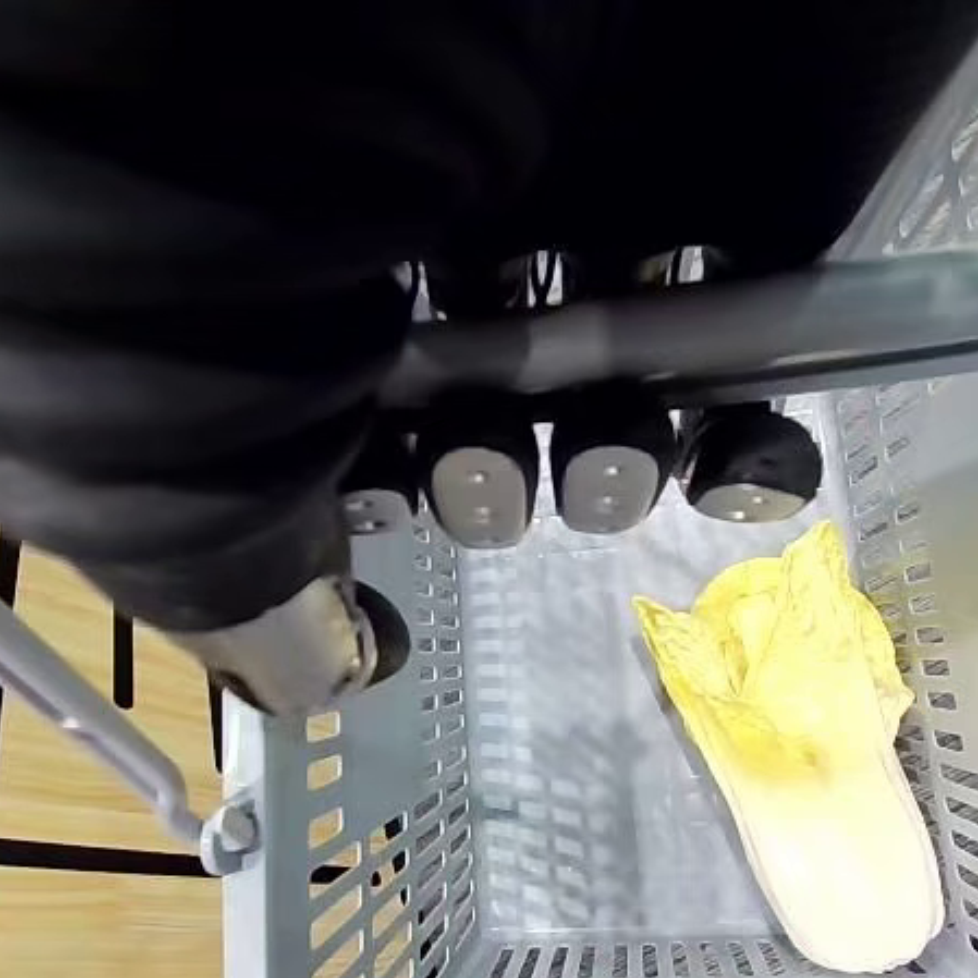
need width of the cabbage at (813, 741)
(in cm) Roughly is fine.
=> approx. 7 cm
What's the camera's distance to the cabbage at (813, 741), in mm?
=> approx. 264 mm
